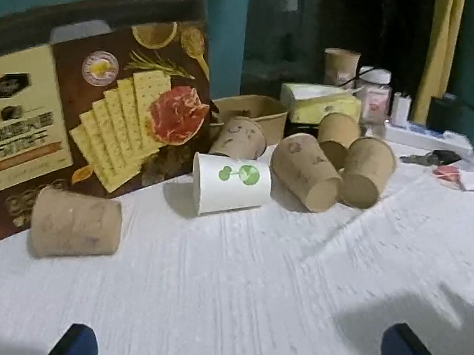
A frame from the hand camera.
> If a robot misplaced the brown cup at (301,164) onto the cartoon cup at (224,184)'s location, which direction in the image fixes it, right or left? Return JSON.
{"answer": "right"}
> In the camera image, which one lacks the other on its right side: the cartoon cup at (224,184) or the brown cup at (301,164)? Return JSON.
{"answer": "the brown cup"}
